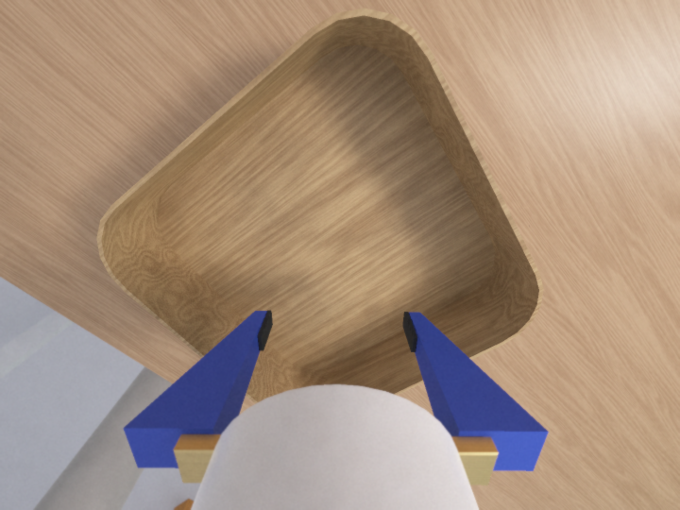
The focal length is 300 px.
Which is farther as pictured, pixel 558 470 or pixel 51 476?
pixel 51 476

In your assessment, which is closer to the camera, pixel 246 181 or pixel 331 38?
pixel 331 38

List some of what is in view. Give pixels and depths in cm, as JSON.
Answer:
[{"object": "bin", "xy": [329, 218], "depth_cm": 20.8}]

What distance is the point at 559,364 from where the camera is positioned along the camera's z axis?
0.876 ft

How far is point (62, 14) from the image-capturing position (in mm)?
164

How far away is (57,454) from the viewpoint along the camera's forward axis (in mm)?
1765

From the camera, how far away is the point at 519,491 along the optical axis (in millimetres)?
347

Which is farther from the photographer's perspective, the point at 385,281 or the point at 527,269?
the point at 385,281

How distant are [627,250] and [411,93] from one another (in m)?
0.196

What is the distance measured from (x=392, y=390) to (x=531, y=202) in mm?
159

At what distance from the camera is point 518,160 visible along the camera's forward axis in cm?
19.5

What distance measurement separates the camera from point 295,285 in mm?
230

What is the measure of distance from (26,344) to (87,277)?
127.7 centimetres

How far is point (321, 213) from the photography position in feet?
0.679

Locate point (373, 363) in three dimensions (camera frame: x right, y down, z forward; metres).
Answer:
(0.026, 0.085, 0.238)

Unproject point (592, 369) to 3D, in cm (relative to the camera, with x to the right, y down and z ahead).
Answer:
(22.5, 10.2, 27.0)

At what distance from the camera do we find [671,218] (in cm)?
21.1

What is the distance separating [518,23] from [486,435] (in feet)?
0.664
